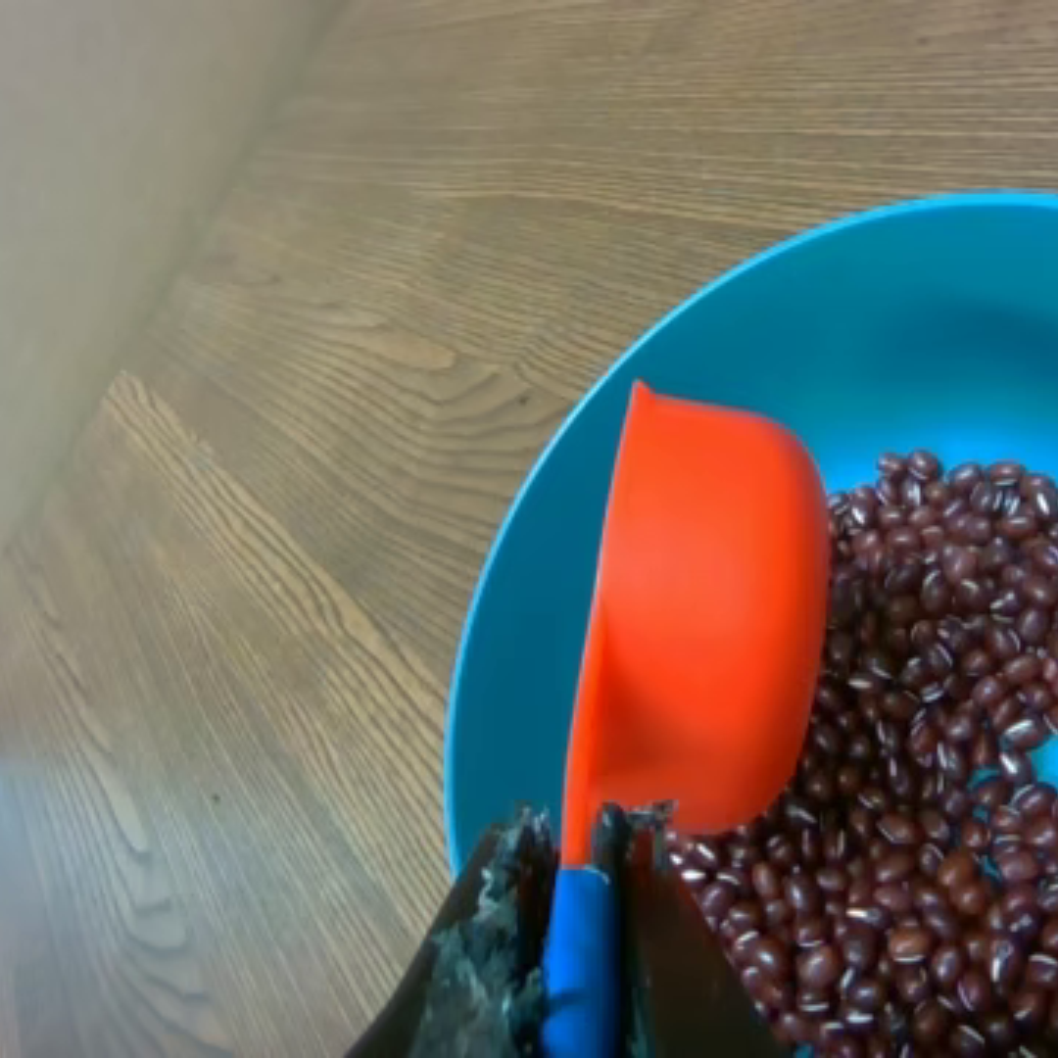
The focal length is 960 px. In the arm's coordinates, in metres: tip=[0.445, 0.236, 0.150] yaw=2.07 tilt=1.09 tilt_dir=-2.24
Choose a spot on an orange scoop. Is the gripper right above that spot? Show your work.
Orange scoop: pixel (703, 645)
Spot straight below the gripper: (943, 958)
Offset right in the picture ≈ 0.006 m (measured in the arm's xy plane; from this camera angle, the point appears left of the landing spot)
Offset up in the picture ≈ 0.026 m
Picture right, in the arm's axes = (cos(yaw), sin(yaw)) = (cos(2.07), sin(2.07)) = (-0.479, 0.878)
Picture up, in the arm's axes = (-sin(yaw), cos(yaw)) = (-0.878, -0.479)
Move = offset right × picture right + offset up × picture up = 0.006 × (-0.479, 0.878) + 0.026 × (-0.878, -0.479) = (-0.026, -0.007) m
Target = tip + move = (0.445, 0.236) + (-0.026, -0.007) = (0.419, 0.229) m
Length of the move = √((-0.026)² + (-0.007)²) = 0.027 m
Lined up (within 0.02 m)? 0.027 ≥ 0.02, so no
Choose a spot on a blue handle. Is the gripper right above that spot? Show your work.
Blue handle: pixel (586, 936)
Spot straight below the gripper: (943, 958)
Offset right in the picture ≈ 0.011 m (measured in the arm's xy plane; from this camera angle, the point appears left of the landing spot)
Offset up in the picture ≈ -0.008 m (measured in the arm's xy plane; from this camera angle, the point appears above the landing spot)
Picture right, in the arm's axes = (cos(yaw), sin(yaw)) = (cos(2.07), sin(2.07)) = (-0.479, 0.878)
Picture up, in the arm's axes = (-sin(yaw), cos(yaw)) = (-0.878, -0.479)
Move = offset right × picture right + offset up × picture up = 0.011 × (-0.479, 0.878) + (-0.008) × (-0.878, -0.479) = (0.002, 0.013) m
Target = tip + move = (0.445, 0.236) + (0.002, 0.013) = (0.447, 0.249) m
Length of the move = √(0.002² + 0.013²) = 0.013 m
Lined up (within 0.02 m)? 0.013 < 0.02, so yes
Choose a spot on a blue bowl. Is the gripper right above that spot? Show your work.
Blue bowl: pixel (1035, 327)
Spot straight below the gripper: (943, 958)
Offset right in the picture ≈ 0.043 m
Offset up in the picture ≈ 0.105 m
Picture right, in the arm's axes = (cos(yaw), sin(yaw)) = (cos(2.07), sin(2.07)) = (-0.479, 0.878)
Picture up, in the arm's axes = (-sin(yaw), cos(yaw)) = (-0.878, -0.479)
Move = offset right × picture right + offset up × picture up = 0.043 × (-0.479, 0.878) + 0.105 × (-0.878, -0.479) = (-0.113, -0.013) m
Target = tip + move = (0.445, 0.236) + (-0.113, -0.013) = (0.332, 0.223) m
Length of the move = √((-0.113)² + (-0.013)²) = 0.114 m
Lined up (within 0.02 m)? 0.114 ≥ 0.02, so no
